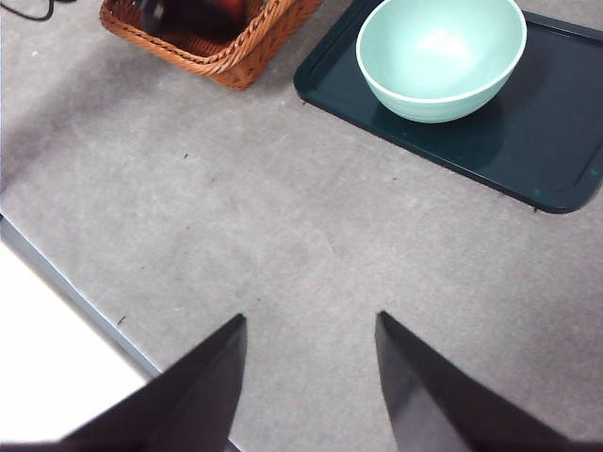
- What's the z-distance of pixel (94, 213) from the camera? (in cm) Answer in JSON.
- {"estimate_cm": 40.1}
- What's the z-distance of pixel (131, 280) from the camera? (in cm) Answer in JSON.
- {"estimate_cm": 36.0}
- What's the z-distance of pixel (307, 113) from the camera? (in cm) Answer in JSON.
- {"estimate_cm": 39.0}
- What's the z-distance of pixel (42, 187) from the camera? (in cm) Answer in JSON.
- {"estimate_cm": 43.1}
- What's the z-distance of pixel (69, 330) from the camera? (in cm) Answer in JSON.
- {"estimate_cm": 35.5}
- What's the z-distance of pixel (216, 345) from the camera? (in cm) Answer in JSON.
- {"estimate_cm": 10.0}
